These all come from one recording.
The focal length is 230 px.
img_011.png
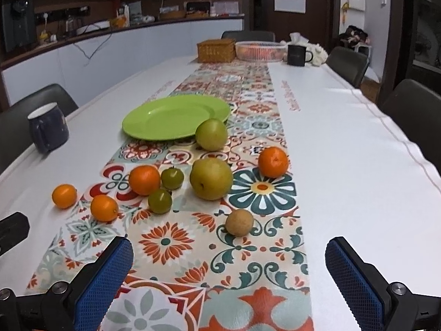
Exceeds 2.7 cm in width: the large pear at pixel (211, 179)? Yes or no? yes
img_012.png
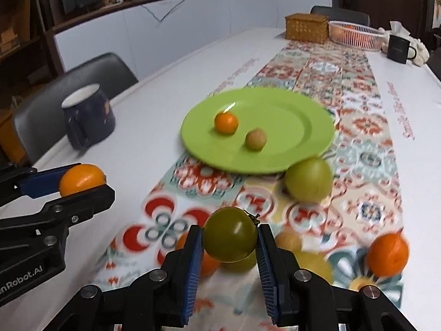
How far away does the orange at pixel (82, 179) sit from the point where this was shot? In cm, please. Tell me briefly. Around 13.3 cm.
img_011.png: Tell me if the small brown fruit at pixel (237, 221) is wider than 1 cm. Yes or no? yes
